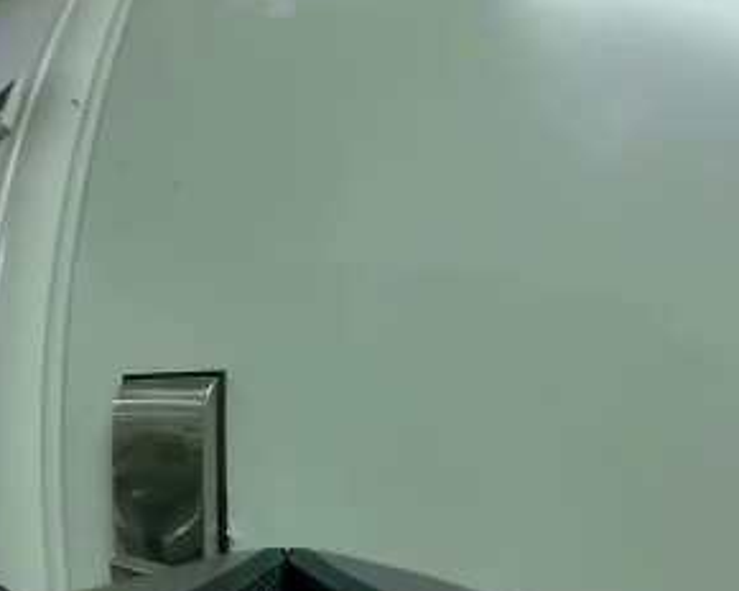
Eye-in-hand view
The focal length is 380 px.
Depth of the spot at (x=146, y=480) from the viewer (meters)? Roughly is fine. About 0.15 m.
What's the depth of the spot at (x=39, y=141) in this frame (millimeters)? It's 256 mm away.
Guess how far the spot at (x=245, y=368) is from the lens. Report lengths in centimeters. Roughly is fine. The spot at (x=245, y=368) sits about 17 cm away.
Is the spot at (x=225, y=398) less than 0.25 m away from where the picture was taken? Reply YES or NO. YES
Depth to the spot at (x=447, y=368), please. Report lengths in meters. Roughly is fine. Around 0.16 m.
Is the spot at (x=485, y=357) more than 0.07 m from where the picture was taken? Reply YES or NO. YES
